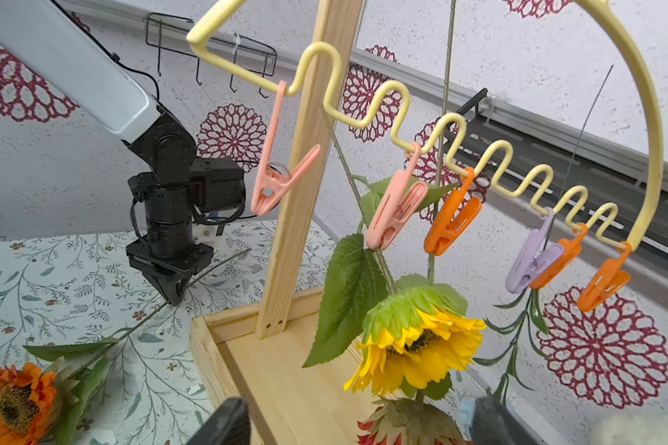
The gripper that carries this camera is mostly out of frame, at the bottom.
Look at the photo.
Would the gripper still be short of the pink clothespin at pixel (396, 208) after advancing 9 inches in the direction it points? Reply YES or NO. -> NO
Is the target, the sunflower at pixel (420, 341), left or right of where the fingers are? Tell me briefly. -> That's right.
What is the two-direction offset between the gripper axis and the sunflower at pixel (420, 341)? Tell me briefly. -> The gripper should go 1.4 inches right and 2.5 inches down.
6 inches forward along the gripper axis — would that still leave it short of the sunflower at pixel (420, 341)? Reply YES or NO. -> NO
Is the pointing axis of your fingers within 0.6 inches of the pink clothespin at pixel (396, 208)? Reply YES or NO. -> NO
